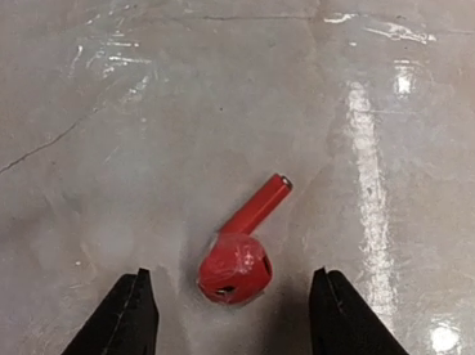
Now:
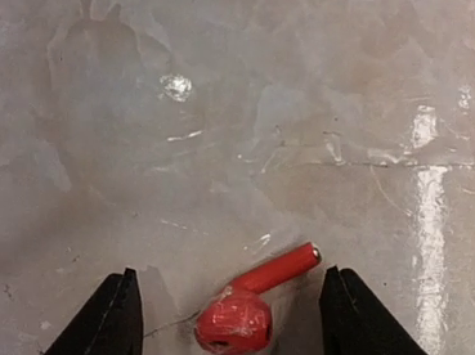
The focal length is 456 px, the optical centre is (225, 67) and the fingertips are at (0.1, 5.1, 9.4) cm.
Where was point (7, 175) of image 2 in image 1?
out of view
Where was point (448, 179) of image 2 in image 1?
[280, 28]
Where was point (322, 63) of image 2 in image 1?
out of view
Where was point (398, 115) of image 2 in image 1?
out of view
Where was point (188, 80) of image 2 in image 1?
out of view
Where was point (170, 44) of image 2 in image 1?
out of view
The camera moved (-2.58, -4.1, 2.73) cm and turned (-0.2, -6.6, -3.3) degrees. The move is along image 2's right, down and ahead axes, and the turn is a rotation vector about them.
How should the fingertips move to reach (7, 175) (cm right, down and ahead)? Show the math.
Same point in image 1: out of view, so can't triangulate
Depth by eye ≈ 11.6 cm
Right of the camera ≈ -6.2 cm
Down from the camera ≈ 3.0 cm
From the fingertips = (right, down, depth) - fingertips = (-6.2, 3.0, 11.6) - (0.1, 5.1, 9.4) = (-6.3, -2.1, 2.2) cm
Would the fingertips close on that exact spot? no
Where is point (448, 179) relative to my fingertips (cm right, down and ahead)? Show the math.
Same point in image 1: (280, 28)
Lens distortion: too large to triangulate
Depth by eye ≈ 10.9 cm
Right of the camera ≈ 5.9 cm
Down from the camera ≈ 3.0 cm
From the fingertips = (right, down, depth) - fingertips = (5.9, 3.0, 10.9) - (0.1, 5.1, 9.4) = (5.8, -2.1, 1.5) cm
Would the fingertips close on that exact spot? no
